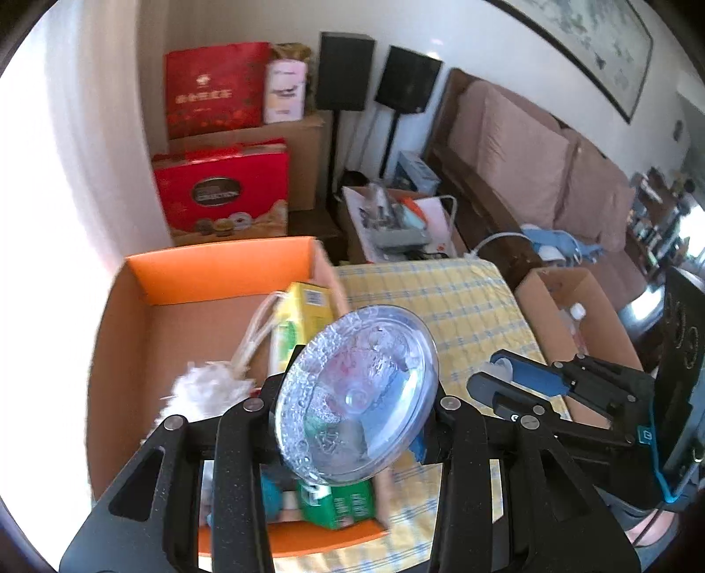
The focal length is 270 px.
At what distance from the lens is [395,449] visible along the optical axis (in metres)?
0.07

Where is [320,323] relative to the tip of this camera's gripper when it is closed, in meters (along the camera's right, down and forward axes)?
(-0.028, 0.004, 0.129)

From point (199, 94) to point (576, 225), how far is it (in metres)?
1.71

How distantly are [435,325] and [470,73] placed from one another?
3.545 feet

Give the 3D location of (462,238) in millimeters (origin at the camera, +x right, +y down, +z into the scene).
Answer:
(356, -142, 801)

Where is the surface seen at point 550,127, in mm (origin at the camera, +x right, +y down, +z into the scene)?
(907, -705, 821)

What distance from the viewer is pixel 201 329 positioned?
30.4 centimetres

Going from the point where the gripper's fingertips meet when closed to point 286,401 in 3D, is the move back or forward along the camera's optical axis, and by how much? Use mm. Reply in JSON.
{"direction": "back", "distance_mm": 54}

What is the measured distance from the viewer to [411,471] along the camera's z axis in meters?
0.24

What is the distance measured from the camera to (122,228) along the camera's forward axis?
31.8cm

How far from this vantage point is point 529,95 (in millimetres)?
839

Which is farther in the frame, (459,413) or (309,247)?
(309,247)

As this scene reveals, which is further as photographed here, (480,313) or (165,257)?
(480,313)

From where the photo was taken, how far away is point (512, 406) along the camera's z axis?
120 millimetres

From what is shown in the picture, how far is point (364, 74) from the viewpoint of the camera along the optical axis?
1.845 feet

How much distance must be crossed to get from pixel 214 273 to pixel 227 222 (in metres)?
0.35

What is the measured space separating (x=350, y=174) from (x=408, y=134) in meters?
0.32

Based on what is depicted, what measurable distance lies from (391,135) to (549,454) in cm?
104.3

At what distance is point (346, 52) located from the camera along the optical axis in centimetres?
49.6

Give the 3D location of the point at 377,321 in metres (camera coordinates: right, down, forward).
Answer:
(0.010, 0.014, 0.096)

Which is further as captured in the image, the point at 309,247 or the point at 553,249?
the point at 553,249

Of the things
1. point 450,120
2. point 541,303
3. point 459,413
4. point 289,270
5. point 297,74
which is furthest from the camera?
point 450,120

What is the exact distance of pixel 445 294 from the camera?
41.0 cm

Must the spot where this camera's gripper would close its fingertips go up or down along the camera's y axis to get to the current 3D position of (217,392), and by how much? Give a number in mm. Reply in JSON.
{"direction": "down", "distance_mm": 60}

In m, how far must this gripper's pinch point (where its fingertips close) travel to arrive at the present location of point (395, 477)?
0.21

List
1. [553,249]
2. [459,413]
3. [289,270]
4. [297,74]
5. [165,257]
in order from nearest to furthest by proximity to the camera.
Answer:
[459,413] → [165,257] → [289,270] → [297,74] → [553,249]

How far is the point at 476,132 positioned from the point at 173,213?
1011 mm
